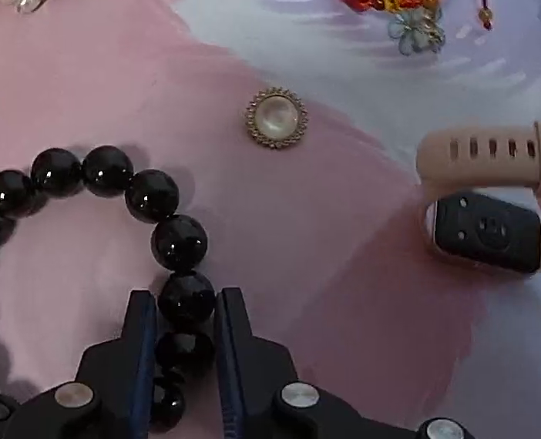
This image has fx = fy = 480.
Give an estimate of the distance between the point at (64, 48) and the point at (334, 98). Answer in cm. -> 9.9cm
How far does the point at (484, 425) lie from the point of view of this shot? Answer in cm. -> 13.1cm
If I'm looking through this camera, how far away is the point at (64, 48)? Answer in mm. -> 153mm
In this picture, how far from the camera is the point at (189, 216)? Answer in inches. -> 5.5in
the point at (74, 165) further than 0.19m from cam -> no
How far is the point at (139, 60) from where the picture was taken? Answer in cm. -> 15.5cm
